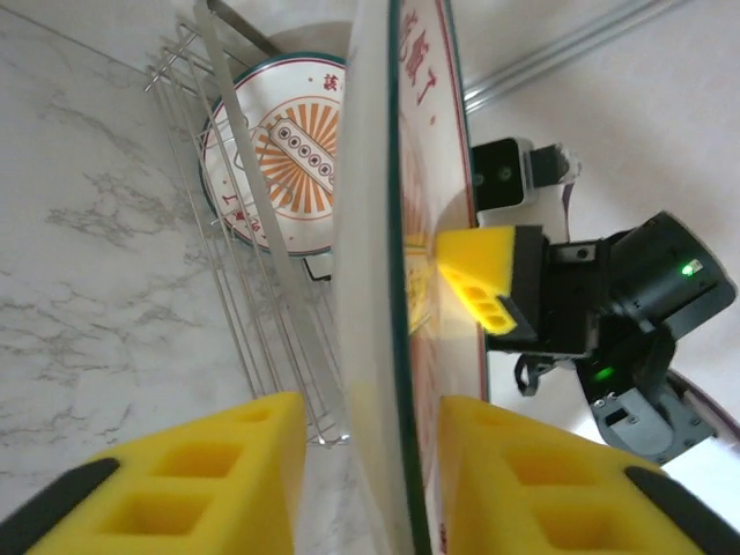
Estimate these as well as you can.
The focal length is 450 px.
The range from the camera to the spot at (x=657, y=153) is 27.6 inches.
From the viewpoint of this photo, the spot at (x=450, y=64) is 6.7 inches away.
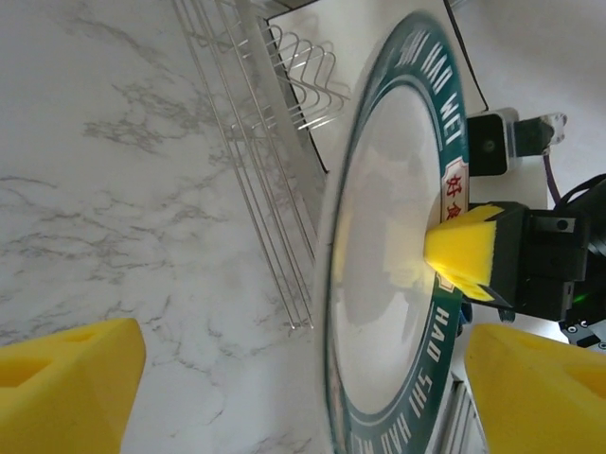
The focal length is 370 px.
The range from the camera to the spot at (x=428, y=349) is 7.8 inches.
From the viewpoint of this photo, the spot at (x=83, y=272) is 9.5 inches away.
